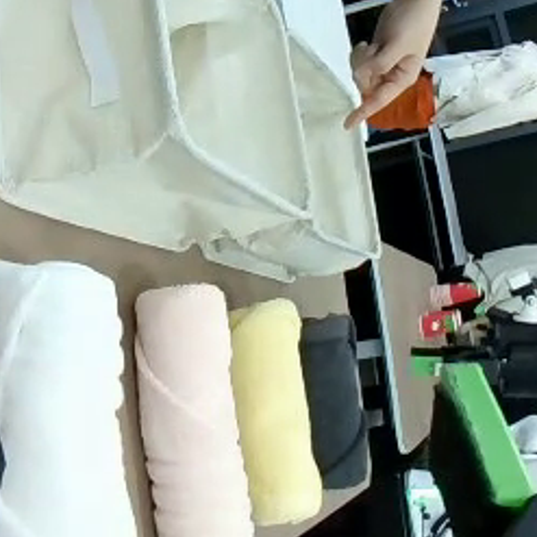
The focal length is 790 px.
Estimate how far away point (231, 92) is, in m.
0.73
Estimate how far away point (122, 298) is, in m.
0.60
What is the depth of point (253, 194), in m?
0.56
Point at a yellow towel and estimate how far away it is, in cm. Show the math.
Location: (266, 370)
Edge pixels: (260, 304), (287, 522)
Size in pixels = √((287 - 260)² + (522 - 304)²) = 220 px
Actual size ≈ 20.6 cm
Distance from the camera = focal length × actual size / size in pixels = 790 × 20.6 / 220 = 74.0 cm
